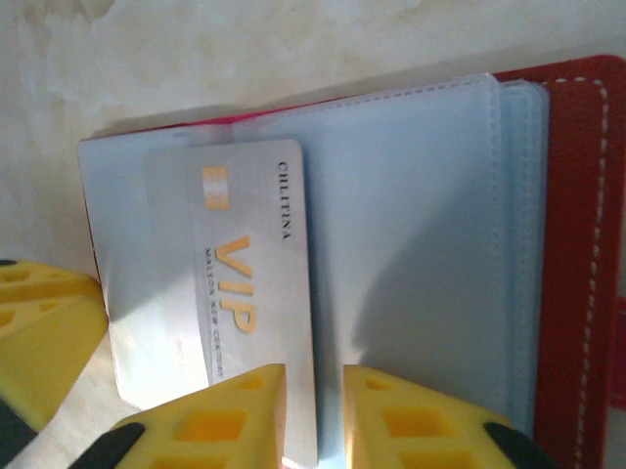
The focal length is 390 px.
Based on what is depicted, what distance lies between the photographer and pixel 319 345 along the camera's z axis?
0.09 metres

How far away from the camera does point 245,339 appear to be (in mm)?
105

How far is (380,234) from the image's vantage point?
8.1cm

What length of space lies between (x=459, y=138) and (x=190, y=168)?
70 mm

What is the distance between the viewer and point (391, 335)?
84 mm

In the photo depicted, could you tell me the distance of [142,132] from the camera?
4.54 inches

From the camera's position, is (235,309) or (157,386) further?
(157,386)

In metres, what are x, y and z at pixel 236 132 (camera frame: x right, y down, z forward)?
(-0.019, -0.027, 0.097)

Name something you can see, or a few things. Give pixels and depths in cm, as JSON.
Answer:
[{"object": "VIP card", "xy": [254, 293], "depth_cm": 10.0}]

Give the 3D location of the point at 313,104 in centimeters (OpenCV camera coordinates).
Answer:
(0.0, -3.2, 9.0)

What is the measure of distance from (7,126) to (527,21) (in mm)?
210

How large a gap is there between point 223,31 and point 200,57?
0.01 meters

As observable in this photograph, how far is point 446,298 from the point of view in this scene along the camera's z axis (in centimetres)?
7.7

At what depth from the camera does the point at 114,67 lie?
131 millimetres

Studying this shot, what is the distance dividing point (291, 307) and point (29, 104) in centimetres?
15.4

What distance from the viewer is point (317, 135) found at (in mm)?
86

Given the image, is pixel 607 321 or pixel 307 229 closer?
pixel 607 321

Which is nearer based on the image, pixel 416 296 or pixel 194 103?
pixel 416 296
